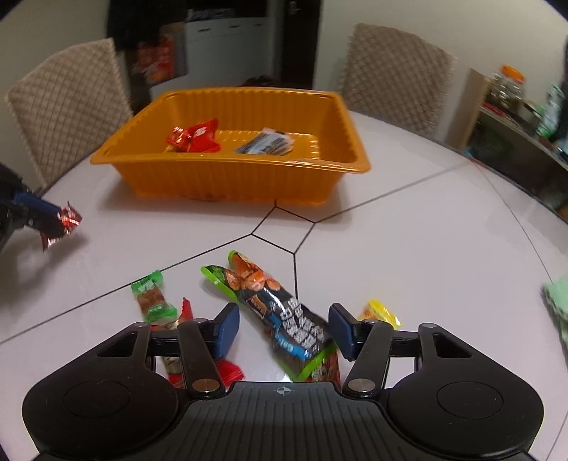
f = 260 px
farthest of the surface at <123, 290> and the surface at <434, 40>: surface at <434, 40>
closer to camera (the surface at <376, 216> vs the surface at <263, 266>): surface at <263, 266>
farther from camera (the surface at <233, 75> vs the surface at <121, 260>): surface at <233, 75>
